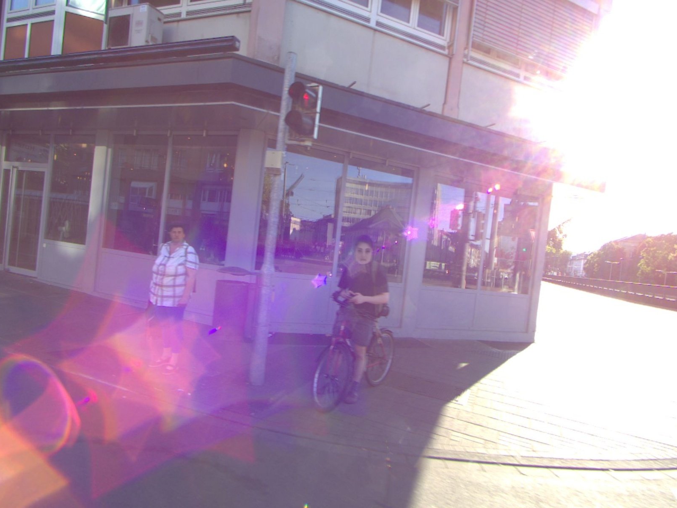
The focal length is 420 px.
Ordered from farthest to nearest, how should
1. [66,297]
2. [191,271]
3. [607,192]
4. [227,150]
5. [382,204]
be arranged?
1. [382,204]
2. [227,150]
3. [607,192]
4. [66,297]
5. [191,271]

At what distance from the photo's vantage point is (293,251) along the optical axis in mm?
12668

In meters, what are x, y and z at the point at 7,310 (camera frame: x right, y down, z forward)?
(-4.92, 0.81, 6.37)

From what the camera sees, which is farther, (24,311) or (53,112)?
(53,112)

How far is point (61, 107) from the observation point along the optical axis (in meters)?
7.05

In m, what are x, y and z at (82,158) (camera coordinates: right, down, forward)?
(-7.28, -2.61, 12.25)

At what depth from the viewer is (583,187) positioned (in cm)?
822

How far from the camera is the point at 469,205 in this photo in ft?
42.2

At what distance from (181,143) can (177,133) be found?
3.24 m

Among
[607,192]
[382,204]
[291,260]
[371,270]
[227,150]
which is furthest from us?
[382,204]

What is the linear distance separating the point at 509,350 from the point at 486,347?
0.48 meters

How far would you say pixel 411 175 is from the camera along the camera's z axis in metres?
8.01

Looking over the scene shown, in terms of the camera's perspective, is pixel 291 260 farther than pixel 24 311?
Yes

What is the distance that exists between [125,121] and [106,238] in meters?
2.25

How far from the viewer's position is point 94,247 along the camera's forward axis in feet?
26.3

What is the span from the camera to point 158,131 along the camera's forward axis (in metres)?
7.43

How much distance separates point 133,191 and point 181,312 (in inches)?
535

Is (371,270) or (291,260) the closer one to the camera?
(371,270)

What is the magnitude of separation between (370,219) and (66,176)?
33.7ft

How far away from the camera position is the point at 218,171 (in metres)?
13.9

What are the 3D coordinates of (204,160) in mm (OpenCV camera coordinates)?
(-3848, -2591, 12252)

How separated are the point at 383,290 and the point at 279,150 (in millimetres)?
1801

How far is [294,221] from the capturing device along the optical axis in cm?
1532
